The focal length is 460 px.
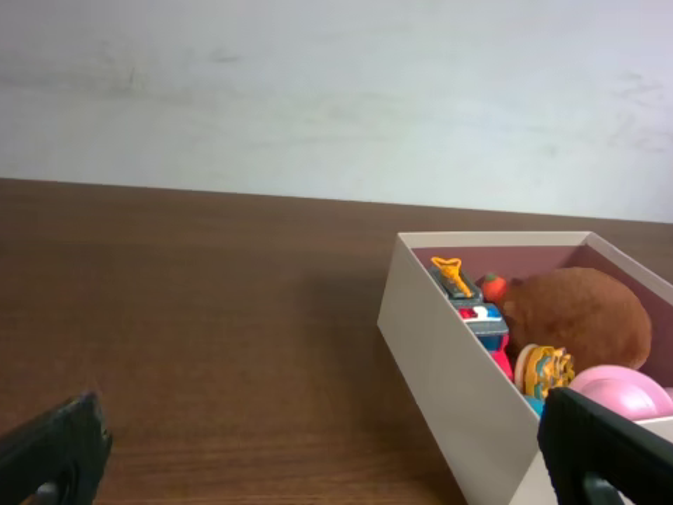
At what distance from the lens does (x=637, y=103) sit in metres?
0.625

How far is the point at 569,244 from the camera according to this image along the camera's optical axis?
1.346ft

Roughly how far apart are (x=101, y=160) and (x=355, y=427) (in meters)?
0.470

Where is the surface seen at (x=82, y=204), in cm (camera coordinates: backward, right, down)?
(-52.6, -29.9, -5.7)

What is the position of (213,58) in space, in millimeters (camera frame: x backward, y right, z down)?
(-529, -144, -227)

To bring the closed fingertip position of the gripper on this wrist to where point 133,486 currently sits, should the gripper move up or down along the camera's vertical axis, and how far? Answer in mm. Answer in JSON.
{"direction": "down", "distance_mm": 95}

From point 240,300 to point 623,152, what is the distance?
1.942 feet

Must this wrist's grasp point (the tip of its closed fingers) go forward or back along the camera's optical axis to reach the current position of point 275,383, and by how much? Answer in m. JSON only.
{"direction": "forward", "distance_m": 0.232}

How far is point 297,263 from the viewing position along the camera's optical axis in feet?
1.570

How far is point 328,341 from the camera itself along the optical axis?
37.6 cm

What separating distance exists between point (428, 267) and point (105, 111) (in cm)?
43.2

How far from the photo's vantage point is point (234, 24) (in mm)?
514

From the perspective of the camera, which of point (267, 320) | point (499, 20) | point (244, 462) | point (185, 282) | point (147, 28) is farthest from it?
point (499, 20)

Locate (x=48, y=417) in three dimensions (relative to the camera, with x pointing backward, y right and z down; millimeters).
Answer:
(-79, -51, 29)

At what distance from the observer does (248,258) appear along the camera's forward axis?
47.1cm

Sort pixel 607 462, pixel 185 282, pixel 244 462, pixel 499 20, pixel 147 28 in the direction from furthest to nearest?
1. pixel 499 20
2. pixel 147 28
3. pixel 185 282
4. pixel 244 462
5. pixel 607 462

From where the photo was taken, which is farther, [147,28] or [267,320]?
[147,28]

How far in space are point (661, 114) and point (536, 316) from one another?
0.479 meters

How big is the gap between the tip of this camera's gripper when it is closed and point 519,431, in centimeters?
16.6

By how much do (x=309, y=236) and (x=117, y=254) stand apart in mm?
206

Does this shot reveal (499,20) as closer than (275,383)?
No

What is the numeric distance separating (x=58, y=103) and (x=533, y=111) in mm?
600

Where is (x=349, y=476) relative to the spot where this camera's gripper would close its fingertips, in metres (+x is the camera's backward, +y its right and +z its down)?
(-0.177, 0.011, 0.101)

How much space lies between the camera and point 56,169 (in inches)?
22.32

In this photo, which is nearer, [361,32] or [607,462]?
[607,462]

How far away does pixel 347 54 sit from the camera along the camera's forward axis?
1.788ft

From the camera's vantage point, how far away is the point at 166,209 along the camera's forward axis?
545mm
